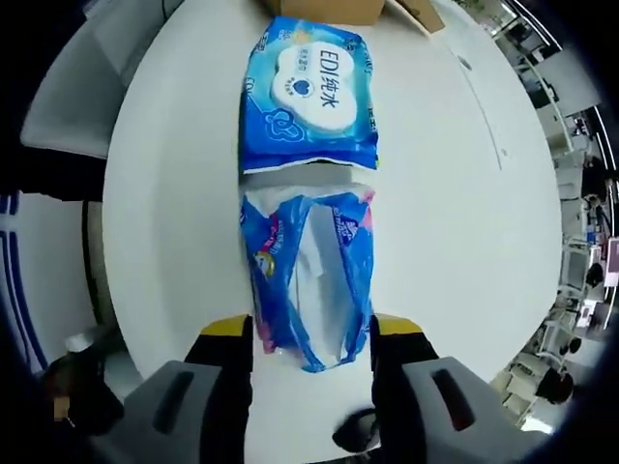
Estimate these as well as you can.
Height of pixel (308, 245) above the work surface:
2.2 inches
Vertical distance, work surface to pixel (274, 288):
2.1 inches
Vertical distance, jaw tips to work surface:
1.8 inches
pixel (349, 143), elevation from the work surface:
1.4 inches
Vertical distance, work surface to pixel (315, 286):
2.2 inches
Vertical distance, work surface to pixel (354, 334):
2.3 inches
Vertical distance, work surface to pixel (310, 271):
2.2 inches
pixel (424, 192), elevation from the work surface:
0.0 inches
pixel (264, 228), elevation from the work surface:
1.6 inches
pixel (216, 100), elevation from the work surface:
0.0 inches
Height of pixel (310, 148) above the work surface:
1.5 inches
